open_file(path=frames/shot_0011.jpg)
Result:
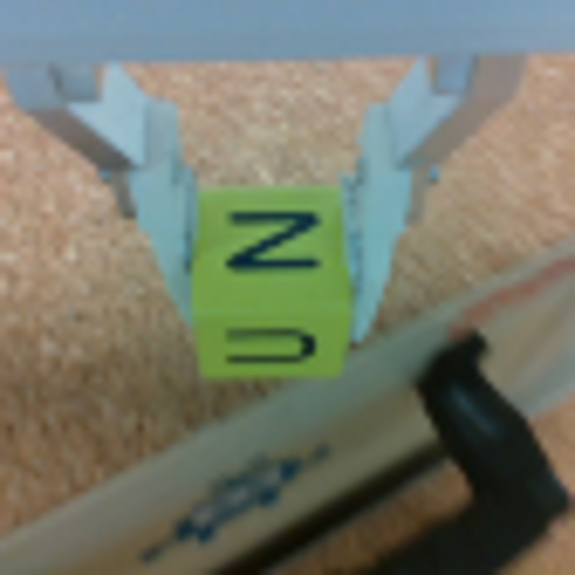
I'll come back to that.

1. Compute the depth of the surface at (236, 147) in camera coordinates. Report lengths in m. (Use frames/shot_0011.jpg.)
about 0.244 m
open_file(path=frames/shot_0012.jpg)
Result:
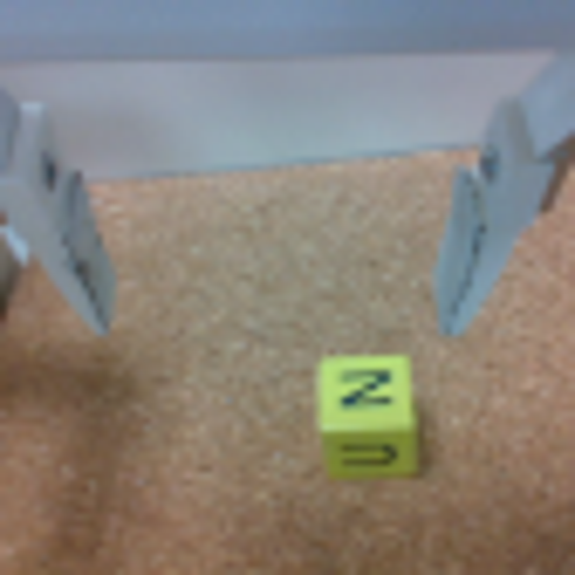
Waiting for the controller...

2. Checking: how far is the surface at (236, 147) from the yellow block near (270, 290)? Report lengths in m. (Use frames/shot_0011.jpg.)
about 0.095 m
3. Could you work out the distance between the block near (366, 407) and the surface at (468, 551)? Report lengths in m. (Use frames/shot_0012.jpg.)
about 0.062 m
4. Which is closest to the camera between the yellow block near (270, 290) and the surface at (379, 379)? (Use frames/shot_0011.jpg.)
the yellow block near (270, 290)
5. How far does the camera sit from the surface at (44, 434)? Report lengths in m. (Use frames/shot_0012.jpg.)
about 0.322 m
